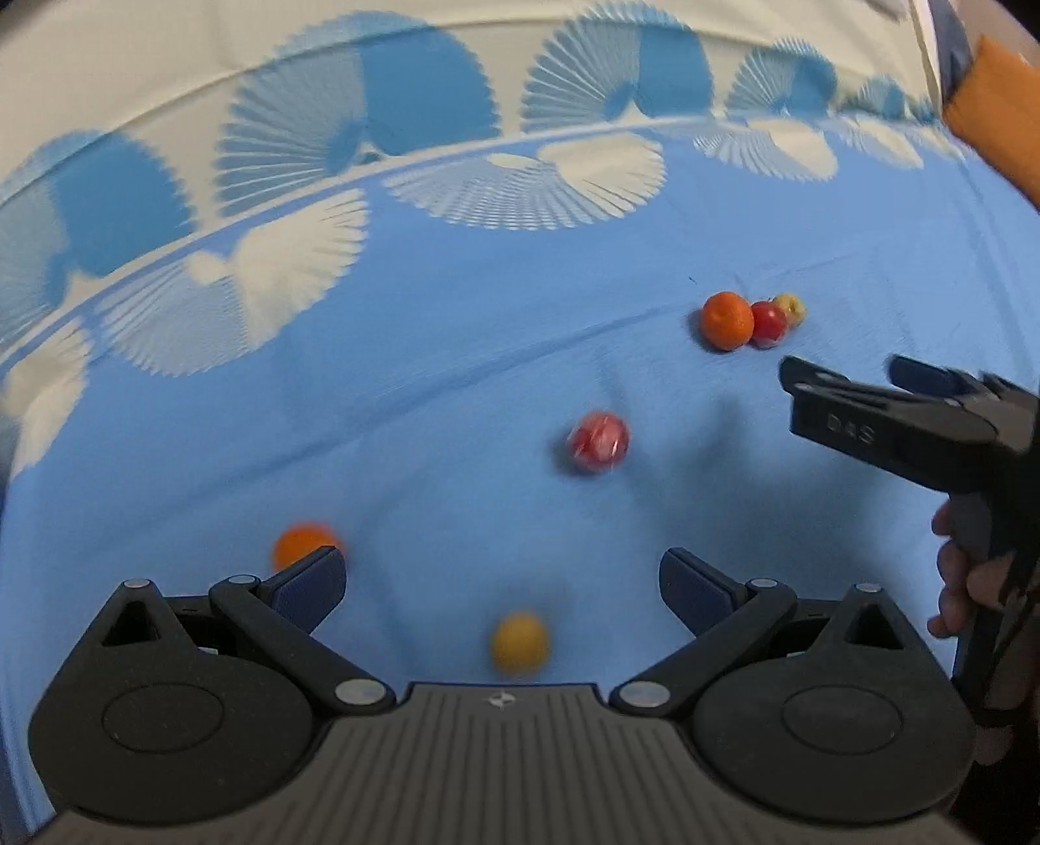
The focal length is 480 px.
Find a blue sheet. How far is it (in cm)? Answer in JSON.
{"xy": [454, 364], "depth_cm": 29.4}
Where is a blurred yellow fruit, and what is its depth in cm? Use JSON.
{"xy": [520, 640], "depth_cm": 19.4}
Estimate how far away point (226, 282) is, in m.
0.353
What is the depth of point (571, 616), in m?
0.212
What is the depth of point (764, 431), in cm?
25.5
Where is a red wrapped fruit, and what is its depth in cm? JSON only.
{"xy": [597, 439], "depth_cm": 23.4}
